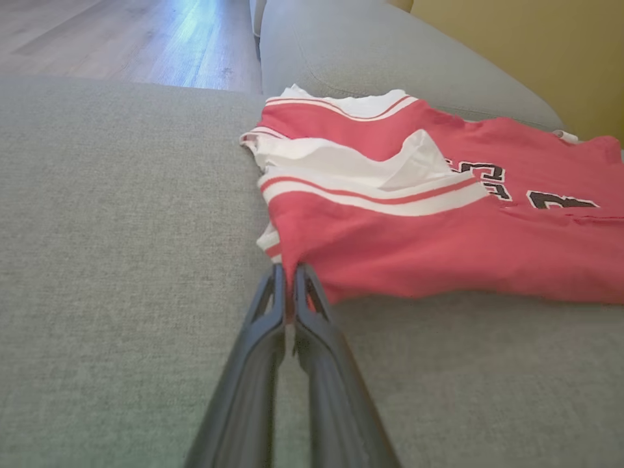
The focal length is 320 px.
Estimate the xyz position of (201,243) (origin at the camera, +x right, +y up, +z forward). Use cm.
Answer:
(-5.6, -0.5, 15.8)

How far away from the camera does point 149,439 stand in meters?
0.099

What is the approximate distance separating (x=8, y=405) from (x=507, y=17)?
1189 mm

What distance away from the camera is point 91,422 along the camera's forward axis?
98 millimetres

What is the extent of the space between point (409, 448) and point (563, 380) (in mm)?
89

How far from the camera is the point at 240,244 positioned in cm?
16.2

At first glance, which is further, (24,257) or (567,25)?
(567,25)

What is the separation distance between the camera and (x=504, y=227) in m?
0.183

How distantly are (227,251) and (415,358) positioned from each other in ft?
0.331

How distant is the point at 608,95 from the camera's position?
0.627 metres

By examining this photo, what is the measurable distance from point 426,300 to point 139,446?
0.451 feet

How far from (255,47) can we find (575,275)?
1919 mm

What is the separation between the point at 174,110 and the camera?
0.261 metres

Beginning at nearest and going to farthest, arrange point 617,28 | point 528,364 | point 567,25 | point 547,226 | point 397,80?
1. point 528,364
2. point 547,226
3. point 397,80
4. point 617,28
5. point 567,25

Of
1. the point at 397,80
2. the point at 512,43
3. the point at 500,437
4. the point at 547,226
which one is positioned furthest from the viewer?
the point at 512,43

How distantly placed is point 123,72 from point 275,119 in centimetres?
126.0

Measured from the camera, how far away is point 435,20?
120.6 centimetres

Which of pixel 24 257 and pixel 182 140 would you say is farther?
pixel 182 140

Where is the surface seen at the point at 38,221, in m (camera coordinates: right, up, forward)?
(-0.138, 0.006, 0.148)

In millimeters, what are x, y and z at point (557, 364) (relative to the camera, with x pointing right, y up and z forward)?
(118, -63, 154)

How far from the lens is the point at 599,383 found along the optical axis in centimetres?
15.3

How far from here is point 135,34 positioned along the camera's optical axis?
1.522 meters

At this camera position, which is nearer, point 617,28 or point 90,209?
point 90,209
